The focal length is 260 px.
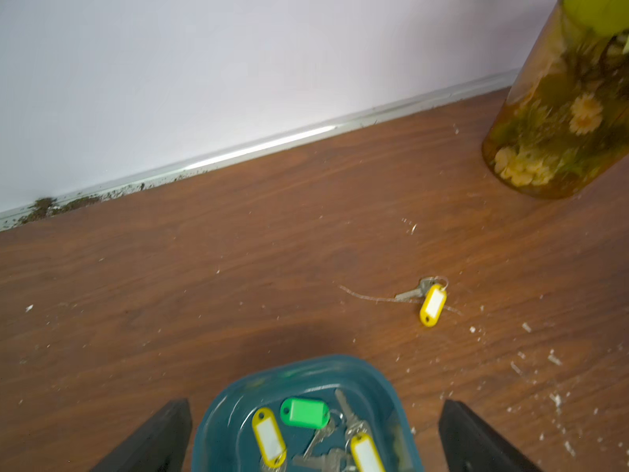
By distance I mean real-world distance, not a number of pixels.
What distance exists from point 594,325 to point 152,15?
22.72 inches

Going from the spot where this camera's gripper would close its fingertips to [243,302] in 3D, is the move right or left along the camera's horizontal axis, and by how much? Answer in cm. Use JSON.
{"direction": "left", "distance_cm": 8.2}

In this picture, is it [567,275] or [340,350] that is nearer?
[340,350]

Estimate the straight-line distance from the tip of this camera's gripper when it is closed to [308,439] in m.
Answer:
0.191

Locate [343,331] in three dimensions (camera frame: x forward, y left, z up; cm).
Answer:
(28.6, -3.2, -9.9)

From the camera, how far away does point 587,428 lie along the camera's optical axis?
24.2 cm

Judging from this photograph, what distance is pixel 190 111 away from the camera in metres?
0.392

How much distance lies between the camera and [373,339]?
0.923 ft

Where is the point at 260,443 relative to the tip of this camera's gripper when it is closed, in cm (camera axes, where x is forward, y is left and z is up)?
(13.6, 4.8, -12.0)

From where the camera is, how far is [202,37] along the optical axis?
1.082ft

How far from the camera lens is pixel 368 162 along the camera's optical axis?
1.332ft

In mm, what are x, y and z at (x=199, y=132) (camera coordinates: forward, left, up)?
(418, 181, 150)

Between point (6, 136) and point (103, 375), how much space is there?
0.321 metres

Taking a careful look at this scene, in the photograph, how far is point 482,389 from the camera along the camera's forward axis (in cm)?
25.8

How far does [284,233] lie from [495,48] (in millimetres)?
451

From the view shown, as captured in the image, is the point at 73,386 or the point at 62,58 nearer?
the point at 73,386

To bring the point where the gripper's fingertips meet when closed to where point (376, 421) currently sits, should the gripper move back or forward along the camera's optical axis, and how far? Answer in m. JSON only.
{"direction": "forward", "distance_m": 0.149}

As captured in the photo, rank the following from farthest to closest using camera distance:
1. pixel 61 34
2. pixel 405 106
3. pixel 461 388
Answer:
pixel 405 106 → pixel 61 34 → pixel 461 388

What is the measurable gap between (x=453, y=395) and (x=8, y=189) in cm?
64.9

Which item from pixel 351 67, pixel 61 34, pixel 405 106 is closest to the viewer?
pixel 61 34

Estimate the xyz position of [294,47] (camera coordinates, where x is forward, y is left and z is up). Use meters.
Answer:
(0.371, 0.028, 0.237)

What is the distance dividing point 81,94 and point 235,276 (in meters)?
0.289

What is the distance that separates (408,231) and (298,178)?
170mm

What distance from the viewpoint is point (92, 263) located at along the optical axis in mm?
339

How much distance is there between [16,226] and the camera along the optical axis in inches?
14.46

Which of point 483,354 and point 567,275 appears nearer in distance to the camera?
point 483,354

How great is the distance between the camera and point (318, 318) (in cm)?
29.5
